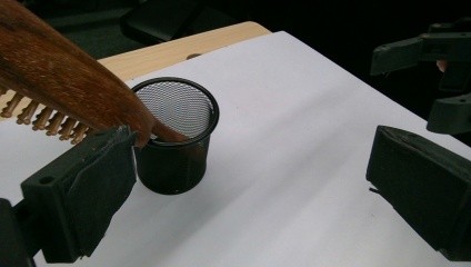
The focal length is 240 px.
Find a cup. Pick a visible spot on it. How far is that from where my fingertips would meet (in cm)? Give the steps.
Where the fingertips would meet: pixel (256, 137), depth ≈ 11.2 cm
Cup: pixel (179, 101), depth ≈ 27.2 cm
Forward = object depth - fingertip depth = 27.2 - 11.2 = 16.0 cm
Right of the fingertips ≈ -7.3 cm
Down from the fingertips ≈ -3.8 cm
Total distance = √(forward² + right² + down²) = √(16.0² + (-7.3)² + (-3.8)²) = 18.0 cm
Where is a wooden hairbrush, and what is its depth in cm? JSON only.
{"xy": [52, 75], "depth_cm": 12.0}
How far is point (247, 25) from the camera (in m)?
0.62
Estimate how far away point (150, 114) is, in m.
0.21
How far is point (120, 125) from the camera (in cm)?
15.6
